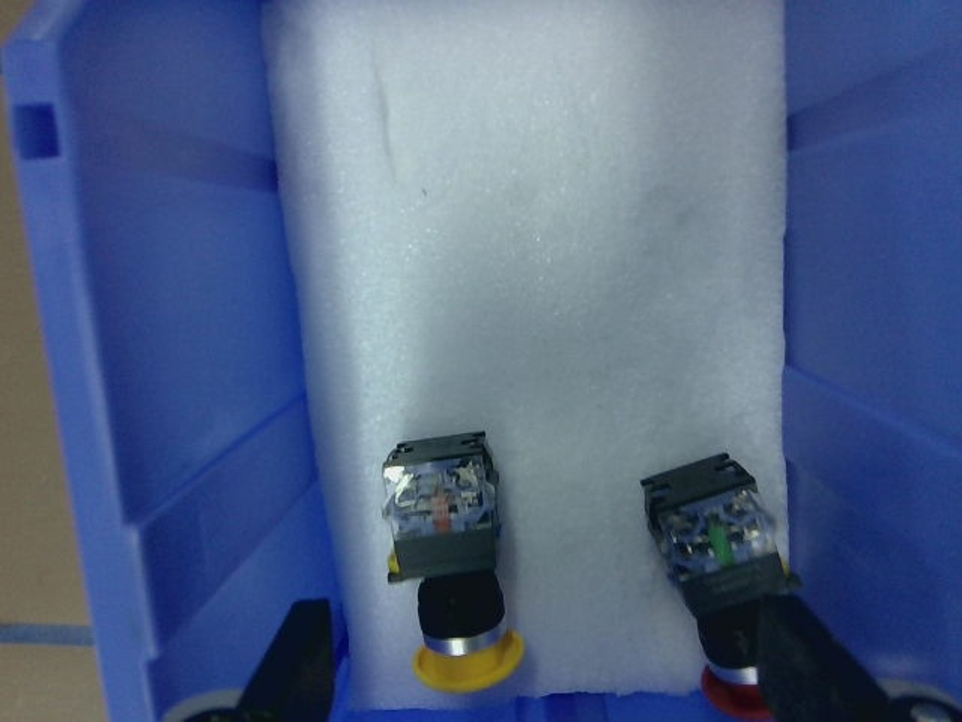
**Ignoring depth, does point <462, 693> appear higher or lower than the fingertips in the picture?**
lower

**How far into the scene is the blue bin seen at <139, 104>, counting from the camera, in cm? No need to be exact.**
17 cm

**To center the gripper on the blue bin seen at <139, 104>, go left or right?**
left

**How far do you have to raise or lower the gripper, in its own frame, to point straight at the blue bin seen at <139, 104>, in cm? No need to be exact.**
12 cm up

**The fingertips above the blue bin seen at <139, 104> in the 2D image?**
no

